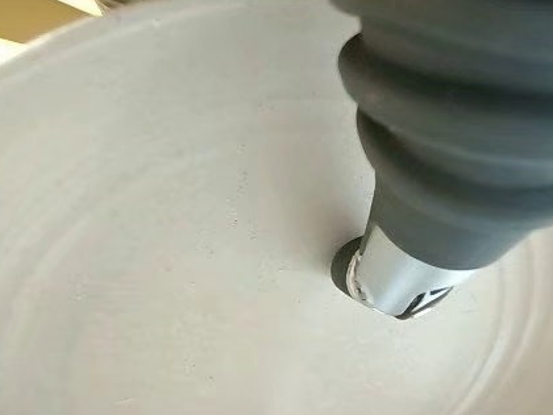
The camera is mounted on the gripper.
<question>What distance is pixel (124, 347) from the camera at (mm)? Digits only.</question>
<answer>113</answer>
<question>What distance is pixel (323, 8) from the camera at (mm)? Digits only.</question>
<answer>75</answer>
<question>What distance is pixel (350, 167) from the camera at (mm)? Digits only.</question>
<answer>108</answer>
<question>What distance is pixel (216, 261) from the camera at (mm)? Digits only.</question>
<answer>113</answer>
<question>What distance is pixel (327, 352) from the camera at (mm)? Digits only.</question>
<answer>140</answer>
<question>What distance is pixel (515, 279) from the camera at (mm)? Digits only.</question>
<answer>131</answer>
